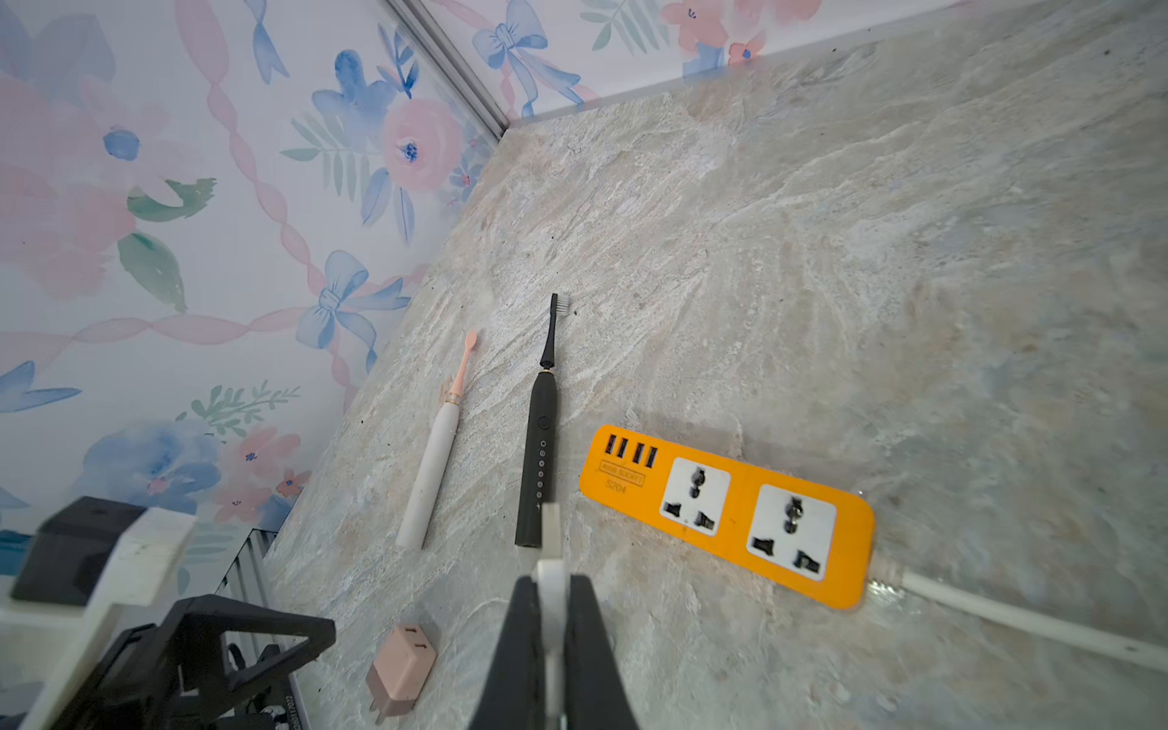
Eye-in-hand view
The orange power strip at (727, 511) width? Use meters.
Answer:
approx. 0.048 meters
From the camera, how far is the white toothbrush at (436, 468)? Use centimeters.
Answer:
approx. 40.2 centimeters
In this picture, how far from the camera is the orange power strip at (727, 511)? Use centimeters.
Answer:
approx. 22.0 centimeters
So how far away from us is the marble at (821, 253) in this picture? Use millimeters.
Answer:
approx. 280 millimeters
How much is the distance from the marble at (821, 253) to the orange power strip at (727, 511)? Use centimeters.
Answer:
approx. 18.1 centimeters
